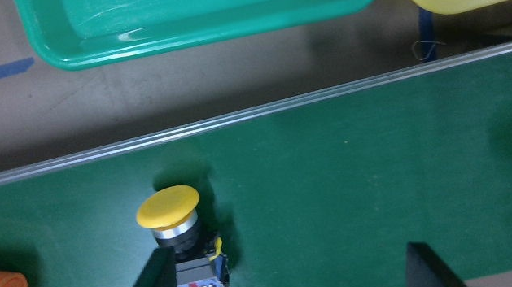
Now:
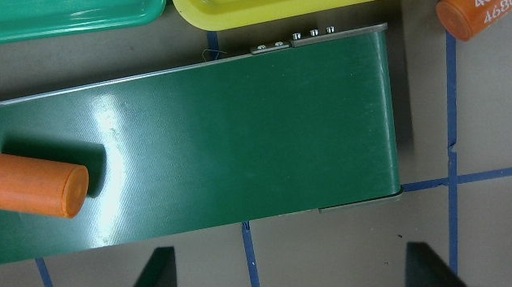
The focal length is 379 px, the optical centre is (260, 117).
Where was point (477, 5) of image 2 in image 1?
out of view
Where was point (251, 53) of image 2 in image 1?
out of view
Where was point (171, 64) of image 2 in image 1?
[369, 63]
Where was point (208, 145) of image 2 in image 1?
[465, 170]
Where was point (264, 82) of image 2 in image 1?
out of view
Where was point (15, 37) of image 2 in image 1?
[185, 40]
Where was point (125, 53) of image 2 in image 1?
[311, 52]
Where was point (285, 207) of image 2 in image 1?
out of view
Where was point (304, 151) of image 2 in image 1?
out of view
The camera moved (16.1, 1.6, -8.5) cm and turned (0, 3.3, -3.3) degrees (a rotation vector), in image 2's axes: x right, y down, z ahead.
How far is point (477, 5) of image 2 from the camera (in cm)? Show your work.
In image 1: out of view, so can't triangulate
Estimated depth ≈ 33.7 cm
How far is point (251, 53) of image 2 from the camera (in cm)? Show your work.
In image 1: out of view, so can't triangulate
Estimated depth ≈ 32.1 cm
